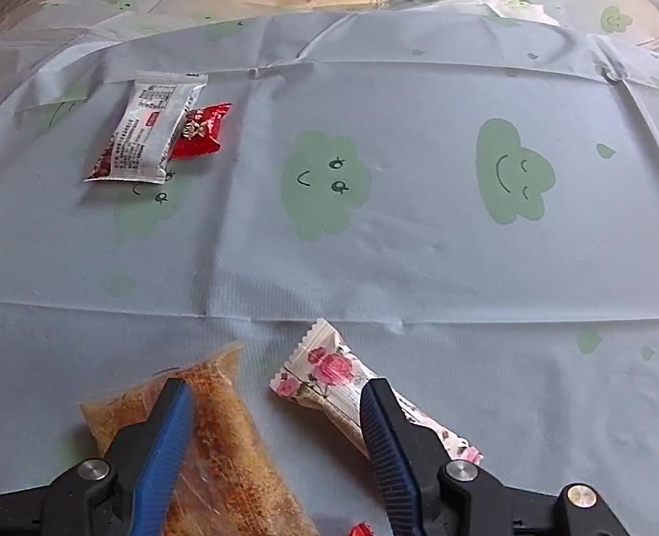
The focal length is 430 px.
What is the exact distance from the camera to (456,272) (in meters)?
0.181

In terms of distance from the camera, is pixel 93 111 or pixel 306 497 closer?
pixel 306 497

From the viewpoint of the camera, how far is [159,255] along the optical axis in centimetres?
19.6

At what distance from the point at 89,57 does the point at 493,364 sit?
1.277ft

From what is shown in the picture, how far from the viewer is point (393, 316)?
0.174m

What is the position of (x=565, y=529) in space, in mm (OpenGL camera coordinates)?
(47, -48, -61)

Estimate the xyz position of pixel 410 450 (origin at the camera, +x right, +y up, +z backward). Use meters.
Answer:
(0.018, -0.039, -0.085)

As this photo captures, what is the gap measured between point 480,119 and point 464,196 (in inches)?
2.28

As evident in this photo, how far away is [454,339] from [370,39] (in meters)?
0.208

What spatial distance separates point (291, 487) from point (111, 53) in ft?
1.142

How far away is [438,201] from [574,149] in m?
0.096

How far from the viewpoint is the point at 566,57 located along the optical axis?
0.802ft

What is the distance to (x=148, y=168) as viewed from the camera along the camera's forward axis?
21.4cm

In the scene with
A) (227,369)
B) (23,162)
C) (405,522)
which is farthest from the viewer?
(23,162)

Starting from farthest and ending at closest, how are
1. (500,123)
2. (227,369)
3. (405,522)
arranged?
(500,123), (227,369), (405,522)

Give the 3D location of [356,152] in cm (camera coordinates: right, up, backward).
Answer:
(1.5, 6.0, -21.7)

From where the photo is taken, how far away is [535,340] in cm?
16.3

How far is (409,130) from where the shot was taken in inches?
8.71

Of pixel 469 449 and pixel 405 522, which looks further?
pixel 469 449

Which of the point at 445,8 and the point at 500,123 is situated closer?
the point at 500,123

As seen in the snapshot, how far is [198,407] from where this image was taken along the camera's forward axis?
137 millimetres

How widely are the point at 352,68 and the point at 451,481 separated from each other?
240mm

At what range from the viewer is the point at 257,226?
199mm
